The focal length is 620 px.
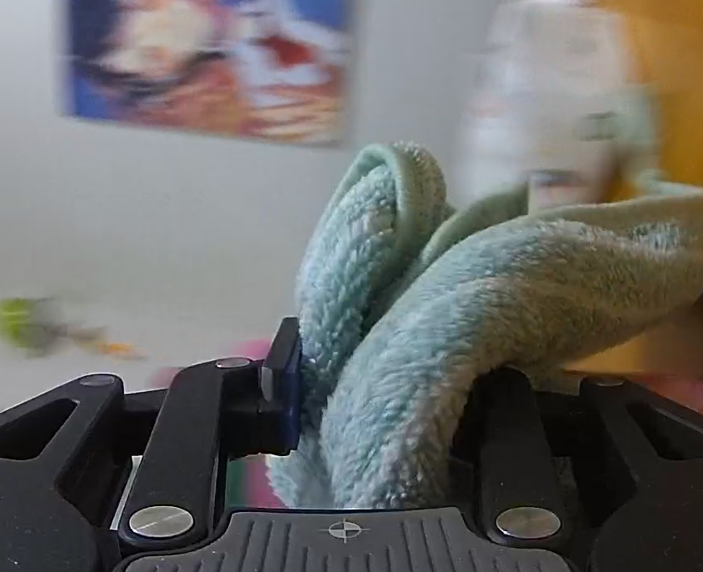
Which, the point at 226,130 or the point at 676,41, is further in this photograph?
the point at 226,130

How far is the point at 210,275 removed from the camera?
1.999 m

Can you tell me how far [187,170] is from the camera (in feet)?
5.908

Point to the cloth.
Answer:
(463, 275)

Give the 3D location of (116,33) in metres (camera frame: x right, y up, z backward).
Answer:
(-0.683, 0.706, -1.589)

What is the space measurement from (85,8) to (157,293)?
38.42 inches

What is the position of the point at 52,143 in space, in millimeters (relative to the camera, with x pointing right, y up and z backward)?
(-973, 439, -1816)

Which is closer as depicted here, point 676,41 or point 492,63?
point 676,41

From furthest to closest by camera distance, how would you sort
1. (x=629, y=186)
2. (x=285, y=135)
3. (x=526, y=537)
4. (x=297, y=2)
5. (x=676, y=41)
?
(x=285, y=135) > (x=297, y=2) > (x=629, y=186) > (x=676, y=41) > (x=526, y=537)

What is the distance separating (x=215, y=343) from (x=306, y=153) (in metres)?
0.745

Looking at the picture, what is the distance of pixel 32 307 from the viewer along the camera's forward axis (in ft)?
6.300

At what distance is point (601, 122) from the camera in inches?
11.56

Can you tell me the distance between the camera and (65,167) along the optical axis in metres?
1.858

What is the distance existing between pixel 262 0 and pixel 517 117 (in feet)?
4.558

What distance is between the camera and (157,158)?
1792 mm

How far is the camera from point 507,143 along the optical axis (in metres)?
0.333

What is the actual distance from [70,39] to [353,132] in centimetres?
90.3

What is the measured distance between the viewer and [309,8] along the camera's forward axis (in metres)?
1.491
